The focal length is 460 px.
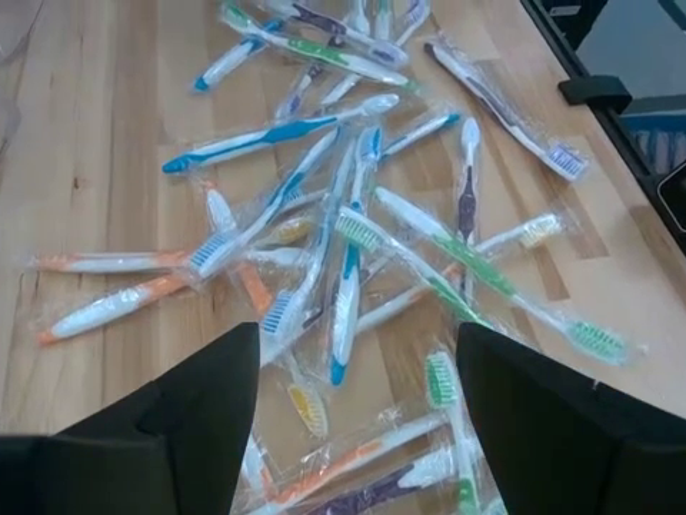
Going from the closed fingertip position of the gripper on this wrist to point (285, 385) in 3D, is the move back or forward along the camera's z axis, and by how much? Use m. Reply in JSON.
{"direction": "forward", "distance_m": 0.148}

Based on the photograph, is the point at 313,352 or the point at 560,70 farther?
the point at 560,70

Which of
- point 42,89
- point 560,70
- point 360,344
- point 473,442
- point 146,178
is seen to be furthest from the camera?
point 560,70

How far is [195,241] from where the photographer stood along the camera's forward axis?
0.311 metres

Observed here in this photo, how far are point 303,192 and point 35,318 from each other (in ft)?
0.617

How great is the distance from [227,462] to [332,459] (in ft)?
0.573

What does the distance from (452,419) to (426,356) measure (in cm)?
3.9

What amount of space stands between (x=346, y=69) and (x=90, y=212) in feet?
0.775

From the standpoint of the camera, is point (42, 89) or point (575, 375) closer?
point (575, 375)

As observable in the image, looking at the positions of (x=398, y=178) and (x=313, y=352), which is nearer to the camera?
(x=313, y=352)

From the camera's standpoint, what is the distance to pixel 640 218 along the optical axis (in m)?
0.352

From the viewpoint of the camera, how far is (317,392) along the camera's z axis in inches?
9.93

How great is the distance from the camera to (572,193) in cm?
35.9

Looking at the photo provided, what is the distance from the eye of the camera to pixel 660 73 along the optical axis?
1.840m

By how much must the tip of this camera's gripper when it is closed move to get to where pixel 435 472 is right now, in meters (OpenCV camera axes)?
(0.042, 0.092, 0.131)

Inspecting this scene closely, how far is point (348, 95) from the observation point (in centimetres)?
39.1

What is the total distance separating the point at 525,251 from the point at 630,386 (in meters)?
0.104

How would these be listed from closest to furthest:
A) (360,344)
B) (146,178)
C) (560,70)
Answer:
(360,344) < (146,178) < (560,70)

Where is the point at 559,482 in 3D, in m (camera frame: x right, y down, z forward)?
(0.033, 0.034, 0.071)

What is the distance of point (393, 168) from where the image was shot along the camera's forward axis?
0.357 meters

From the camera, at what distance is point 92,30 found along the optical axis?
0.414m

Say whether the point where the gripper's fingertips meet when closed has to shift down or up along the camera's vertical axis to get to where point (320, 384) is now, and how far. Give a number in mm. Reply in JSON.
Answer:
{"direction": "down", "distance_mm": 49}

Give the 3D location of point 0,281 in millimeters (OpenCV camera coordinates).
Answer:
(-220, 15, 286)

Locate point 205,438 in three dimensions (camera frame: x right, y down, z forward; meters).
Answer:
(-0.020, 0.026, 0.066)

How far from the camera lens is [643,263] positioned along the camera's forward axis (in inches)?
13.03

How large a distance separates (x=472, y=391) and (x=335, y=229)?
18.8cm

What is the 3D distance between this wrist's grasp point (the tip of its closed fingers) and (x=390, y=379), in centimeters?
17.1
